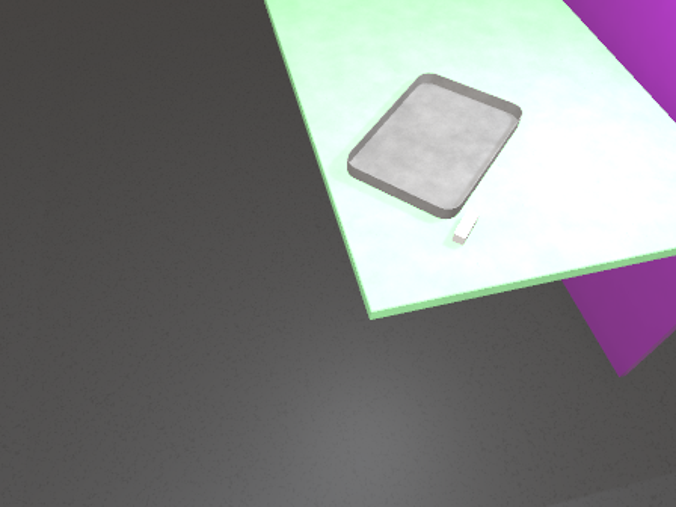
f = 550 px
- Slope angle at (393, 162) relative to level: 0 deg
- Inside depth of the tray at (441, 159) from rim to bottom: 2.8 cm
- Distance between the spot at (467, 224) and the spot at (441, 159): 18.8 cm
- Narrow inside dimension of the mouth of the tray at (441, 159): 24.1 cm
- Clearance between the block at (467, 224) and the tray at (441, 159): 1.4 cm
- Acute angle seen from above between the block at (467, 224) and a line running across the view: 60 deg
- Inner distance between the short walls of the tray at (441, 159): 34.8 cm
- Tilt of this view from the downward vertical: 36 deg
